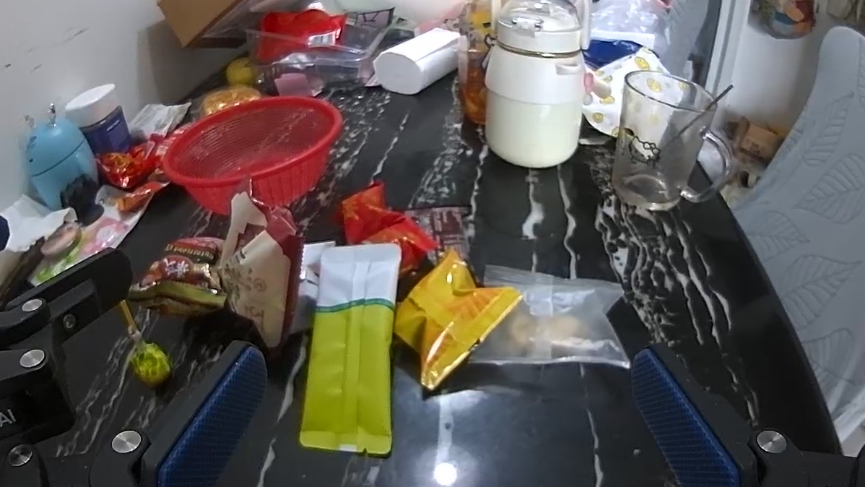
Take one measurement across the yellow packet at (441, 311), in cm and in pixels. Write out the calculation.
Actual size ≈ 5.1 cm
Endpoints: (414, 286), (477, 345)
Size in pixels = √((477 − 414)² + (345 − 286)²) = 86 px
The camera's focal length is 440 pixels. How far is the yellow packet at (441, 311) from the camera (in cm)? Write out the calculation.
Distance from the camera = focal length × actual size / size in pixels = 440 × 5.1 / 86 = 26.1 cm
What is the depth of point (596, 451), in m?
0.210
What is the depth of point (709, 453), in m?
0.066
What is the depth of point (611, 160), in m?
0.455
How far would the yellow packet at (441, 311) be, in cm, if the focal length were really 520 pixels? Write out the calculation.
Distance from the camera = focal length × actual size / size in pixels = 520 × 5.1 / 86 = 30.8 cm
